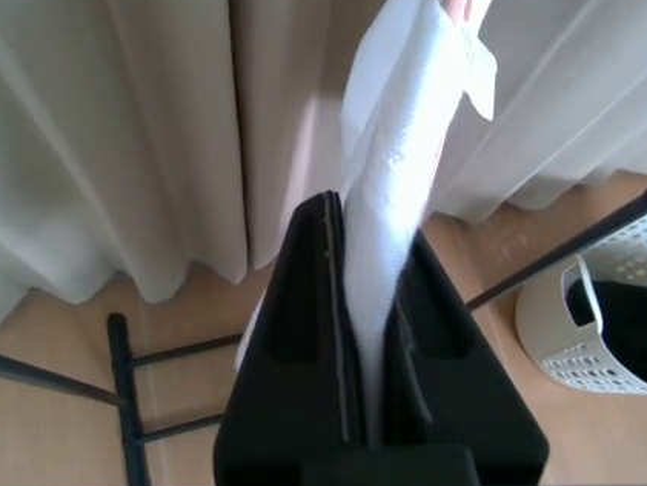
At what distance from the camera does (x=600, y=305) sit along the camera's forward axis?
1.237m

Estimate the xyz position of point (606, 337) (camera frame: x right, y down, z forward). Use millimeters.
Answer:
(646, 216, 1162)

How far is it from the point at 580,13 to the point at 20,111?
69.6 cm

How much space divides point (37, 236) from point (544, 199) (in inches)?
47.37

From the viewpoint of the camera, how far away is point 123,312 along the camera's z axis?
3.941 feet

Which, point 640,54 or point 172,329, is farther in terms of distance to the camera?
point 172,329

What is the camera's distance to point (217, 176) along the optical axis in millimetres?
803

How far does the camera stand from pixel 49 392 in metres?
1.115

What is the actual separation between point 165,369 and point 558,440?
36.99 inches

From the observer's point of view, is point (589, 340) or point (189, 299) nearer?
point (589, 340)

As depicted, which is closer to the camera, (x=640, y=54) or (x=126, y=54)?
(x=126, y=54)

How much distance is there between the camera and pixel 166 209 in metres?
0.921

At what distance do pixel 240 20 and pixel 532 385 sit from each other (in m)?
1.110

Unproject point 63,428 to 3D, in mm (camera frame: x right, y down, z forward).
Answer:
(-573, 408, 1092)

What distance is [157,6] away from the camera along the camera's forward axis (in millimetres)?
494

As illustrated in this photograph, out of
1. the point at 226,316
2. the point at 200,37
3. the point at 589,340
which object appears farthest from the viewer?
the point at 226,316

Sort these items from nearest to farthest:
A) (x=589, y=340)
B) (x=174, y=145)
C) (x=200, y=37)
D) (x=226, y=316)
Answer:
(x=200, y=37), (x=174, y=145), (x=589, y=340), (x=226, y=316)

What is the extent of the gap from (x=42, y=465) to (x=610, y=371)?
1191 mm

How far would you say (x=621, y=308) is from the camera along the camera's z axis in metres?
1.184

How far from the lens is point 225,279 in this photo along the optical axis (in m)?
1.254

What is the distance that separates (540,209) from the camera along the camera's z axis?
1447 millimetres

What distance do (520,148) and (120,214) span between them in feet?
2.594

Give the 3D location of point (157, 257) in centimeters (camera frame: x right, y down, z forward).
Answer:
(-34.4, 3.0, 102.5)
